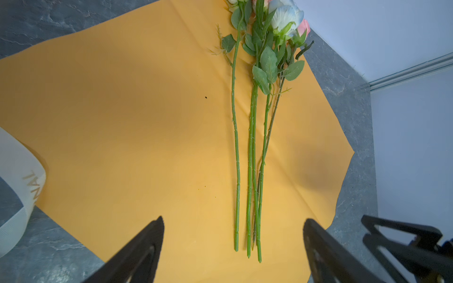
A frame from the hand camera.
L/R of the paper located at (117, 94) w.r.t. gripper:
left
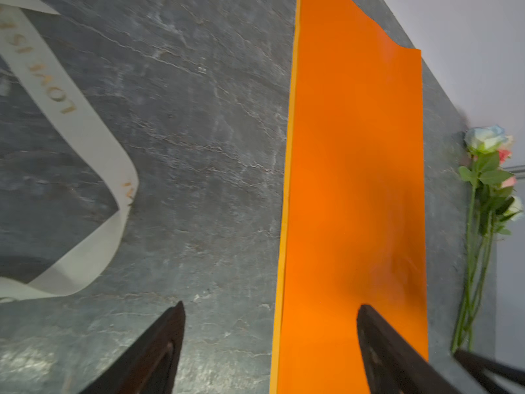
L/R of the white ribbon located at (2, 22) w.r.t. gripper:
left
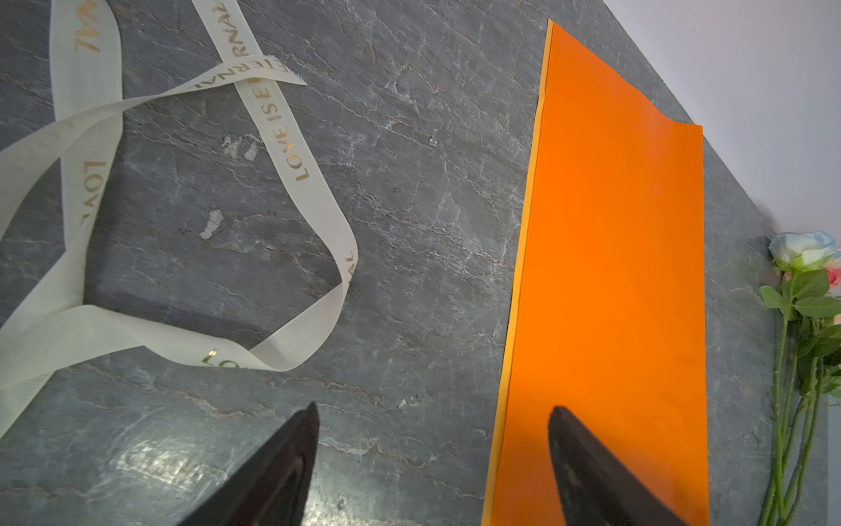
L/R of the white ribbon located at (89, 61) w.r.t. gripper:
left
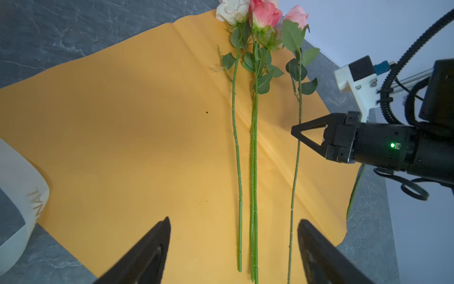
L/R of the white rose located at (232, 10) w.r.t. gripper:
right
